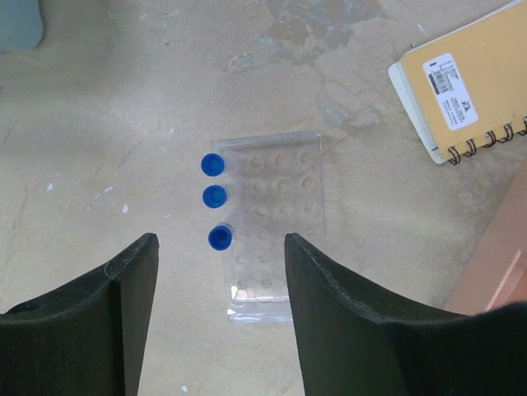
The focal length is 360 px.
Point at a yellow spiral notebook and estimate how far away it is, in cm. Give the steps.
Location: (481, 82)
Endpoints: (472, 23), (515, 134)
Size in pixels = √((515 − 472)² + (134 − 23)²) = 119 px
Actual size ≈ 8.0 cm
Depth = focal length × actual size ÷ size in pixels = 360 × 8.0 ÷ 119 = 24.2 cm
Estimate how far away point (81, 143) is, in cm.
30.0
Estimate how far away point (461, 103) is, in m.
0.24
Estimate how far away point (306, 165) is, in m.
0.27
